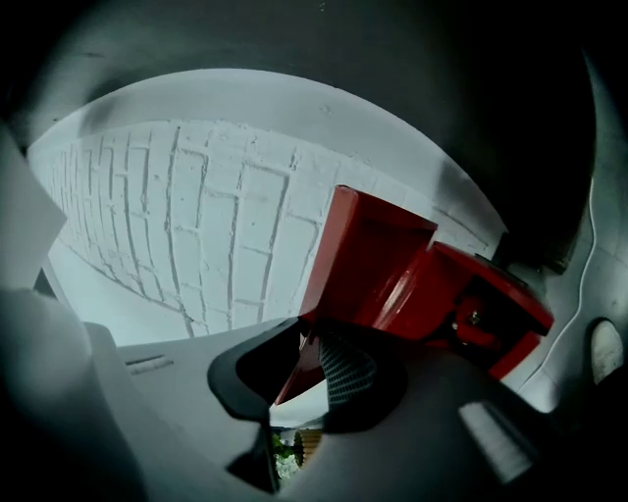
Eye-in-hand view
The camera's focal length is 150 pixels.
Of the two, the spot at (200, 211) and the spot at (268, 277), the one nearest the camera is the spot at (200, 211).
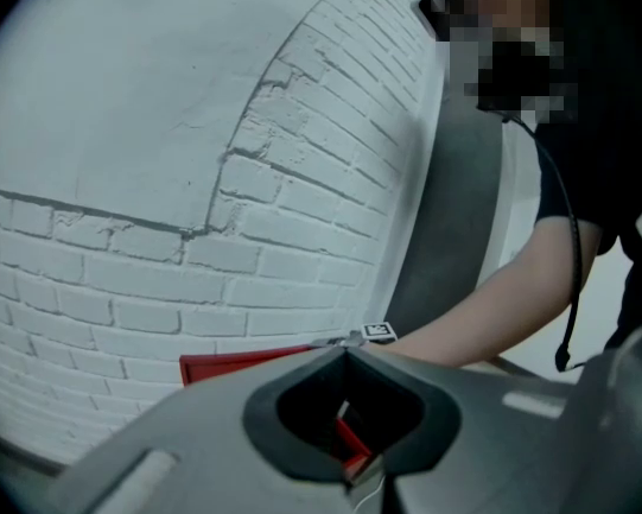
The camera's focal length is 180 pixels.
Of the two, the spot at (432, 271) and the spot at (258, 381), the one nearest the camera is the spot at (258, 381).
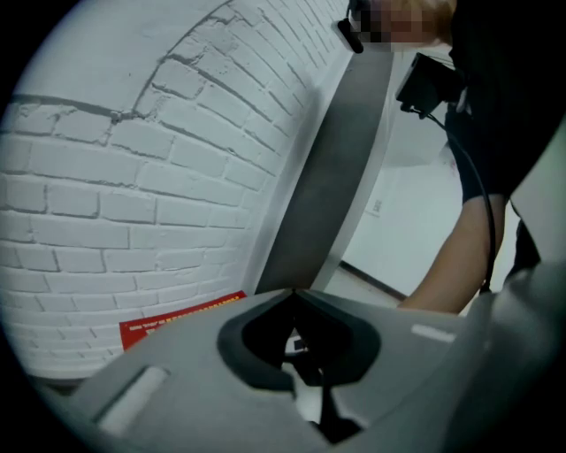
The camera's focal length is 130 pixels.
Of the two, the spot at (379, 288) and the spot at (234, 310), the one nearest the camera is the spot at (234, 310).
